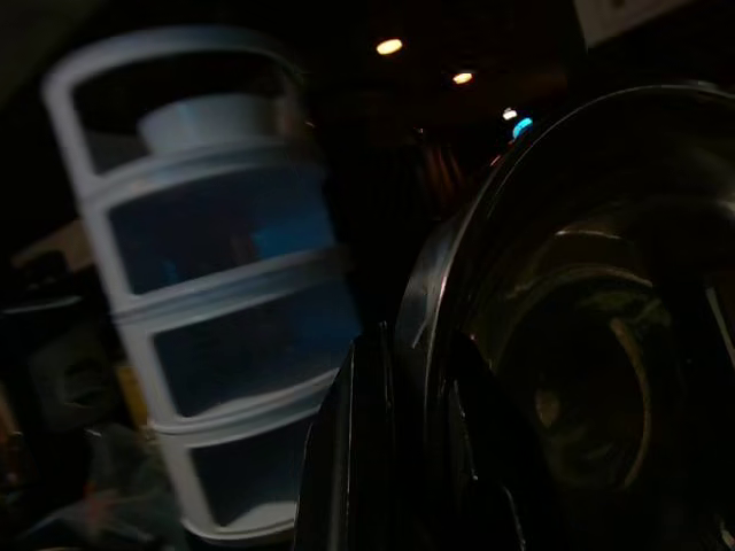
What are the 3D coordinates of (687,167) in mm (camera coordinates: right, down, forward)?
(92, -28, 131)

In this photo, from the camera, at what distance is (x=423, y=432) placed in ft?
0.251

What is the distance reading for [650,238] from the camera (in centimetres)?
14.1

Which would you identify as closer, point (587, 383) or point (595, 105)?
point (595, 105)

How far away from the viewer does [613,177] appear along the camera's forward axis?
12.8 centimetres

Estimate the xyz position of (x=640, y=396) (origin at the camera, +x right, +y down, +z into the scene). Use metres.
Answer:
(0.083, 0.039, 0.140)

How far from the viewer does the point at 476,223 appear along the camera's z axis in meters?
0.080

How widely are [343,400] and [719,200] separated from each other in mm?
132

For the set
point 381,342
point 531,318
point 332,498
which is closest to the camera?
point 332,498

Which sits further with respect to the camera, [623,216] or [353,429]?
[623,216]

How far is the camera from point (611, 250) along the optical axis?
5.53 inches

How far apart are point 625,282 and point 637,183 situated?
0.031m

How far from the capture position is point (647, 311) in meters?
0.143

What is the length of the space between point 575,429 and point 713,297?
2.31 inches

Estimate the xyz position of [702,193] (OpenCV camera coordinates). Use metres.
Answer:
(0.100, -0.022, 0.137)

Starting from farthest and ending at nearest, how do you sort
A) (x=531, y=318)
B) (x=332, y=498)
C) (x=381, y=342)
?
1. (x=531, y=318)
2. (x=381, y=342)
3. (x=332, y=498)

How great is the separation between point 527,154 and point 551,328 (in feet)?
0.210

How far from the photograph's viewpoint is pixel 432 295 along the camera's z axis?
0.266 ft

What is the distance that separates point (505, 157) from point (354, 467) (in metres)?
0.058

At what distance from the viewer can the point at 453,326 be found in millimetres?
79

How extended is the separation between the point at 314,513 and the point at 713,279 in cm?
13.9

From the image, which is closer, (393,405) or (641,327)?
(393,405)

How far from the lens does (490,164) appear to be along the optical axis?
0.085 m
